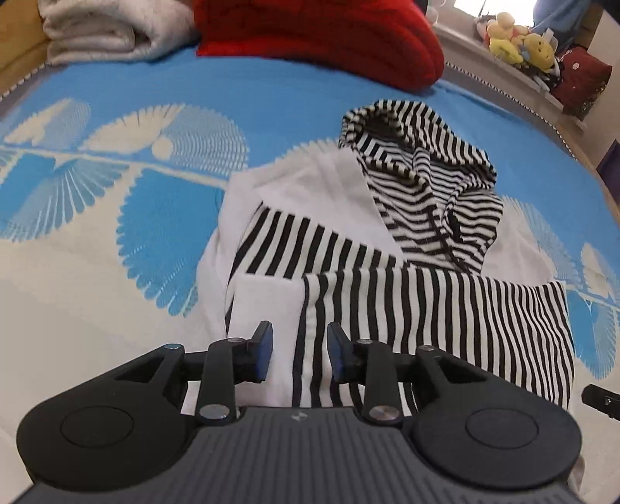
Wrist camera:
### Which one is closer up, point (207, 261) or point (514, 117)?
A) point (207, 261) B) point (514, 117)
A) point (207, 261)

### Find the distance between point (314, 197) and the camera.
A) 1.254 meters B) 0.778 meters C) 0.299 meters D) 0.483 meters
C) 0.299 meters

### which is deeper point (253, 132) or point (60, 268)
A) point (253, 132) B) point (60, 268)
A) point (253, 132)

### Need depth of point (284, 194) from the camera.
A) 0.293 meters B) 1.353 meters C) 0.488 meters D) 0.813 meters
A) 0.293 meters

